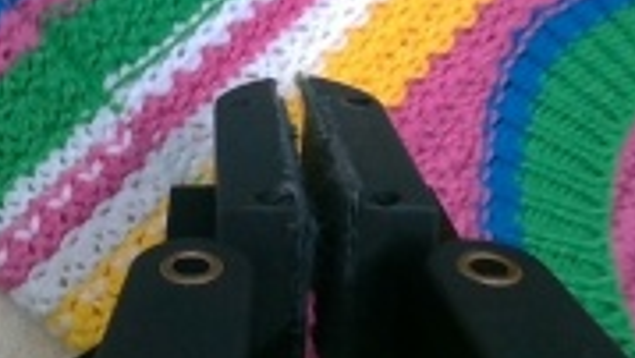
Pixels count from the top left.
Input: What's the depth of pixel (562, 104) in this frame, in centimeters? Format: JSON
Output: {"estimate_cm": 13.6}
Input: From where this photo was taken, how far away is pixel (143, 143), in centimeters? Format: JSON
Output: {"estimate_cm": 11.6}
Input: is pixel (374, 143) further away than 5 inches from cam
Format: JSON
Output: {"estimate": false}
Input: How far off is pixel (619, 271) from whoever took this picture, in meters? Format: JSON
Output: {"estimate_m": 0.131}
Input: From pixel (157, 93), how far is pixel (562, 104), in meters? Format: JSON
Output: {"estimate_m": 0.068}
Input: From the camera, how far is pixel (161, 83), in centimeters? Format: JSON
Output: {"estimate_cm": 11.9}
